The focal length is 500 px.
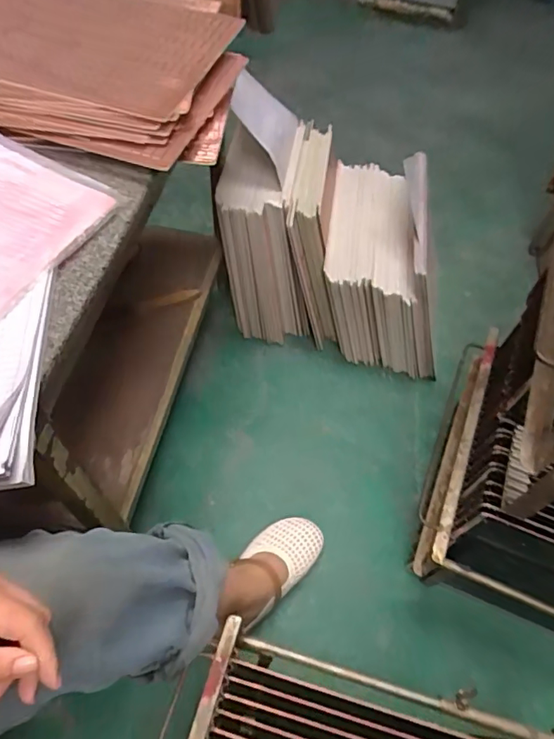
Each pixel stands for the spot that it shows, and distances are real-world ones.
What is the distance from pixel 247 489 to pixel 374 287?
0.414 metres

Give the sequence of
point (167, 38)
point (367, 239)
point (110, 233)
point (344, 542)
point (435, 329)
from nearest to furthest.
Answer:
point (110, 233) < point (167, 38) < point (344, 542) < point (367, 239) < point (435, 329)

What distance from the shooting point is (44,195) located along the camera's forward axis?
1.569 ft

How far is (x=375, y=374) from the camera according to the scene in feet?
3.318

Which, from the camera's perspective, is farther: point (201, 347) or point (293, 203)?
point (201, 347)

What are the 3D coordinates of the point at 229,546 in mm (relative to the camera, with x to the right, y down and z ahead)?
(-78, 291, 812)

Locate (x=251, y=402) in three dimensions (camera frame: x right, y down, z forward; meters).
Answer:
(-0.050, 0.065, 0.967)

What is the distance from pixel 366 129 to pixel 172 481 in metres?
1.022

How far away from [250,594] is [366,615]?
0.203m

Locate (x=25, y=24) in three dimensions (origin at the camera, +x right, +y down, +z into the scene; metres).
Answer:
(-0.301, -0.413, 0.593)

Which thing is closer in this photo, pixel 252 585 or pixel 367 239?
pixel 252 585

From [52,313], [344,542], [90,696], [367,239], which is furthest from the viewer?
[367,239]

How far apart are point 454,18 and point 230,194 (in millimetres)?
1599

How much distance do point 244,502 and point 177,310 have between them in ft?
1.166

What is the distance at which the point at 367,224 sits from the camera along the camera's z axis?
0.922m

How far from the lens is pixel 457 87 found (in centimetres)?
148.0

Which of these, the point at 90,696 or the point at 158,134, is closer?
the point at 158,134

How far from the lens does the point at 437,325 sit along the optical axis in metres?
1.183

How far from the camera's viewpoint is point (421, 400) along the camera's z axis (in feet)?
3.221

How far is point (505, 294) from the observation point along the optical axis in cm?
115.1

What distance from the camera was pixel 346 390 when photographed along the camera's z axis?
98.8cm

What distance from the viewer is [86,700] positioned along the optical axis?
68.1 cm

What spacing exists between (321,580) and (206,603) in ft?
1.050
